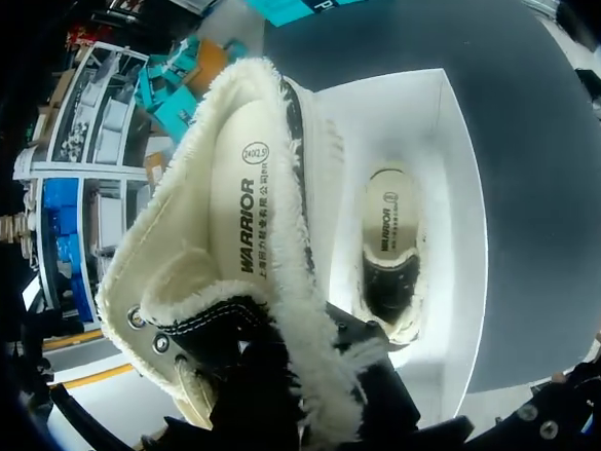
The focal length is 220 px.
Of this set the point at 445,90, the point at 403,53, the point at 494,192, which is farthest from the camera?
the point at 403,53

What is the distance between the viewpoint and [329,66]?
0.296 metres

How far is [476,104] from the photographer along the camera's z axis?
0.617 ft

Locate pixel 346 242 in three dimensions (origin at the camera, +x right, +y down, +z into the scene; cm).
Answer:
(6.3, 2.4, 29.2)

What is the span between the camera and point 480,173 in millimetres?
199

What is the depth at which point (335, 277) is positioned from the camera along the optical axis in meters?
0.300

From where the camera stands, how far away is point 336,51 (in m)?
0.287

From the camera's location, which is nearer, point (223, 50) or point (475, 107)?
point (475, 107)

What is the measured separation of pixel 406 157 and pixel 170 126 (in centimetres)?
142.9

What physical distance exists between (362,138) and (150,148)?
185.9 centimetres

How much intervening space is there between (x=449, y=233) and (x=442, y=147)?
11.1cm

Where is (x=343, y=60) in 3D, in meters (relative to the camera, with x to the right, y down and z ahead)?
(0.069, -0.279, 0.282)

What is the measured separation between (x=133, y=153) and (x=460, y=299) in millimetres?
2103

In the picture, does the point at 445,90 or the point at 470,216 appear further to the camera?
the point at 470,216

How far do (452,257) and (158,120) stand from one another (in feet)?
5.191

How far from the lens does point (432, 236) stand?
9.32 inches

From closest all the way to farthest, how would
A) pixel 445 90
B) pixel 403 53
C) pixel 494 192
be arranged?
1. pixel 445 90
2. pixel 494 192
3. pixel 403 53

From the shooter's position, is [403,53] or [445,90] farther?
[403,53]

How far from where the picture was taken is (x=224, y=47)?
127.1 cm

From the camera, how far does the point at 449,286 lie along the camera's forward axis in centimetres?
22.4

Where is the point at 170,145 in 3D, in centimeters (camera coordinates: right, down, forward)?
(-97.1, -58.7, 131.6)

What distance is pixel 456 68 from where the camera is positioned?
192mm

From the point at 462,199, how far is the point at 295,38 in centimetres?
43.5
